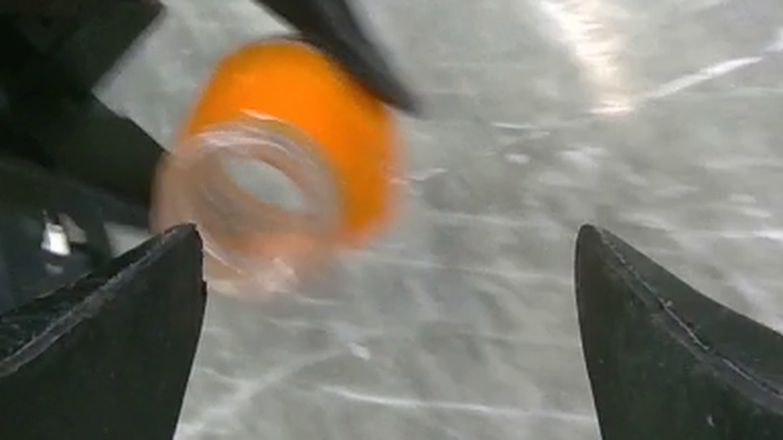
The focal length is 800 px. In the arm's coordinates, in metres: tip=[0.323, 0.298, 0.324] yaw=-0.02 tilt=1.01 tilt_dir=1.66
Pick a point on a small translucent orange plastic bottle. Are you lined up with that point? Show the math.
Small translucent orange plastic bottle: at (280, 167)
Where the gripper would land if it went straight down: (513, 249)
Error right in the picture: about -0.028 m
Error up in the picture: about 0.017 m
Picture right, in the arm's axes = (cos(yaw), sin(yaw)) = (cos(-0.02), sin(-0.02)) = (1.000, -0.020)
Picture up, in the arm's axes = (-sin(yaw), cos(yaw)) = (0.020, 1.000)
Move = error right * picture right + error up * picture up = -0.028 * (1.000, -0.020) + 0.017 * (0.020, 1.000) = (-0.028, 0.018) m
Target = tip + move = (0.323, 0.298) + (-0.028, 0.018) = (0.295, 0.316) m
Distance to move = sqrt((-0.028)^2 + 0.018^2) = 0.033 m
Lined up (within 0.02 m)? 0.033 >= 0.02, so no
